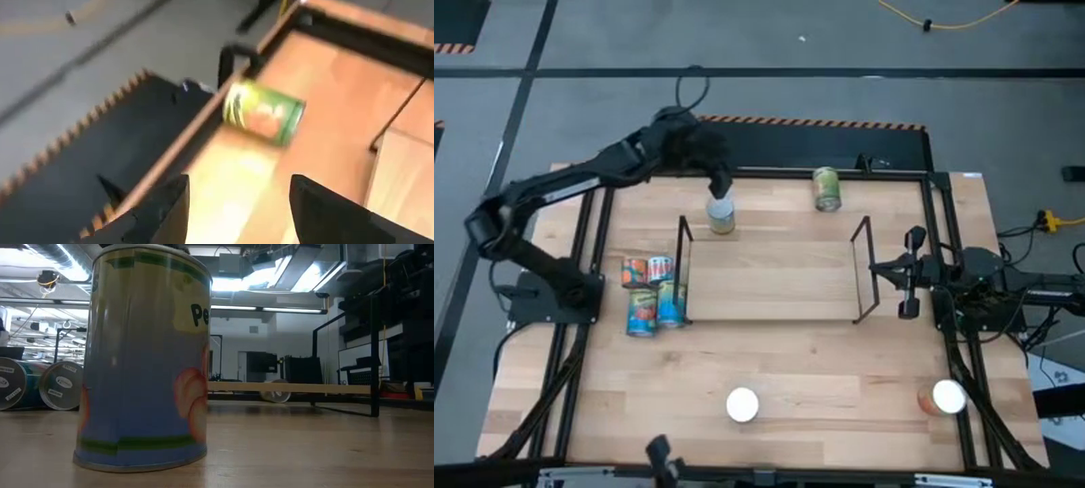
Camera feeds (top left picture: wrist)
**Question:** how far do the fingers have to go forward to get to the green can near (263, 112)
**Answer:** 10.9 inches

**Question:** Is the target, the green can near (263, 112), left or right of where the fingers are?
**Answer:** right

